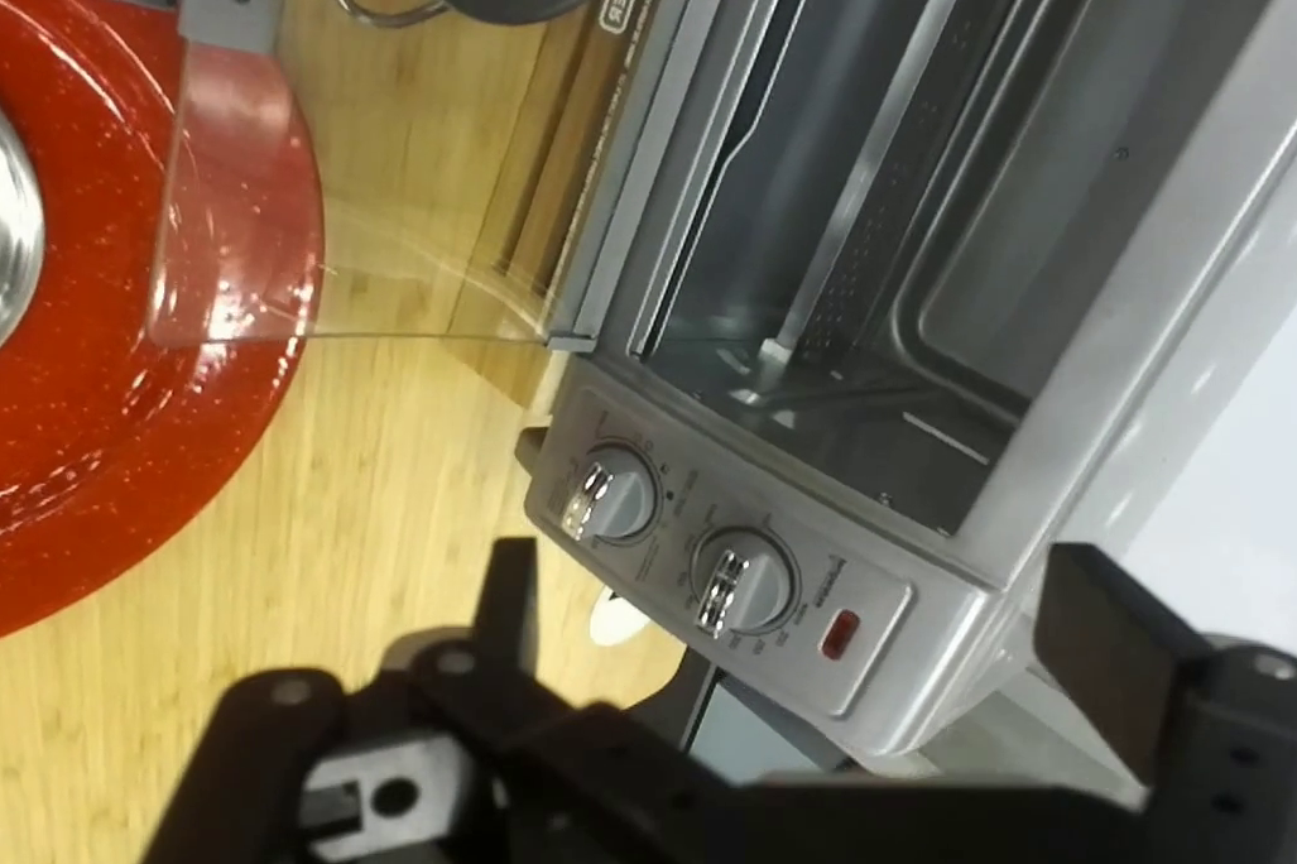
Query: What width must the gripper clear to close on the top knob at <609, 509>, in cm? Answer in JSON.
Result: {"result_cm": 3.1}
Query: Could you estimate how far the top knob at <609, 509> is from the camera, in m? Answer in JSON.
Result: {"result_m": 0.358}
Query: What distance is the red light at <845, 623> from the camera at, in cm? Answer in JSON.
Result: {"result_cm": 32.0}
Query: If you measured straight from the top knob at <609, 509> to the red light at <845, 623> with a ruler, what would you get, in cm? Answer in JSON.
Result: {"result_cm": 9.8}
